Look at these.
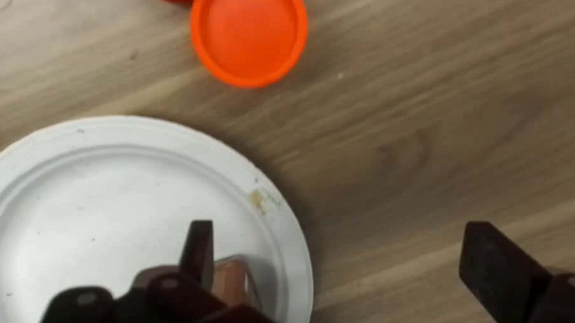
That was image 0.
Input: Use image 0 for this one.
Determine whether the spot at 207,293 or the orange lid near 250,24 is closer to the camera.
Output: The spot at 207,293
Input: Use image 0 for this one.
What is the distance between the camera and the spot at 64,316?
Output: 96 mm
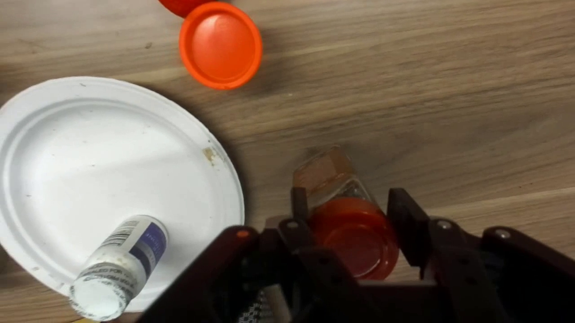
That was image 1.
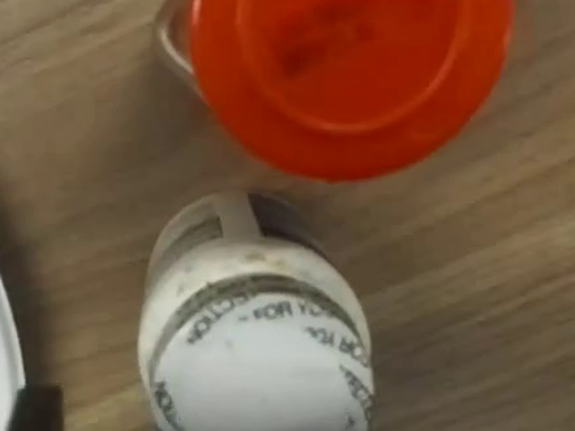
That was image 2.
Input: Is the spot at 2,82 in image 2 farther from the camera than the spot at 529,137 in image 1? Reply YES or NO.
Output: NO
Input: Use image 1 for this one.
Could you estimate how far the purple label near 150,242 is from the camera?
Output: 276 mm
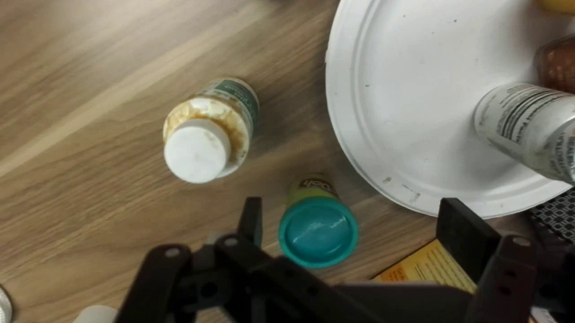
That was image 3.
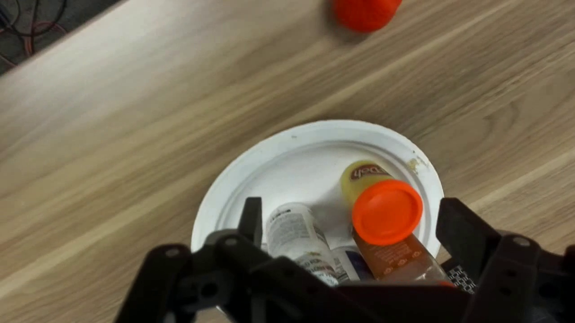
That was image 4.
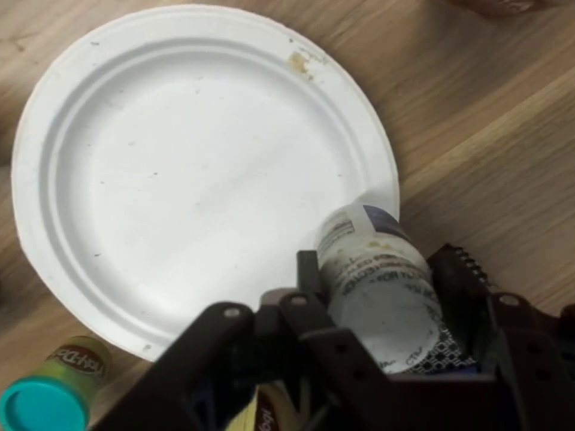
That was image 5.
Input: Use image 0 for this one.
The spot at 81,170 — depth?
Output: 260 mm
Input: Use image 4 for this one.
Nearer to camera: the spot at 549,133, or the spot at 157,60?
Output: The spot at 157,60
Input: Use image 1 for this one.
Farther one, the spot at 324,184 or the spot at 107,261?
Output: The spot at 107,261
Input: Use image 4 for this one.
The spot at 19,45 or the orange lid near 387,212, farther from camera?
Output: The spot at 19,45
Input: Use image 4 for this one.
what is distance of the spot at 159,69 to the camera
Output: 228 mm
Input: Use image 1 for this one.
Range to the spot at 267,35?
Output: 251 mm
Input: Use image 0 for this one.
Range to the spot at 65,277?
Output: 281 mm
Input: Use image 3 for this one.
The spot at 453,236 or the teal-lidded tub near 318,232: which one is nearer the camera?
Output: The spot at 453,236
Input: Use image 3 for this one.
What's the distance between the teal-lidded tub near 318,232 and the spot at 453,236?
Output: 85 mm
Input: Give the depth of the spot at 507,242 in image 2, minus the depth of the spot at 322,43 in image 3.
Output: 42 mm
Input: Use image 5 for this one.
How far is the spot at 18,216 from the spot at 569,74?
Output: 318 mm
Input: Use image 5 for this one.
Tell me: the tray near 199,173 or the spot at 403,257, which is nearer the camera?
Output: The spot at 403,257
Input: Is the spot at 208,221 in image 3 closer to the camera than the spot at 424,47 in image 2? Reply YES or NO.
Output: NO
